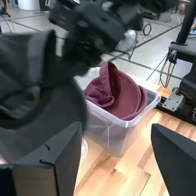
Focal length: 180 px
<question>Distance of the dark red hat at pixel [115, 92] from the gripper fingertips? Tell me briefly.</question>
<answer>The dark red hat at pixel [115, 92] is located 41.8 cm from the end effector's fingertips.</answer>
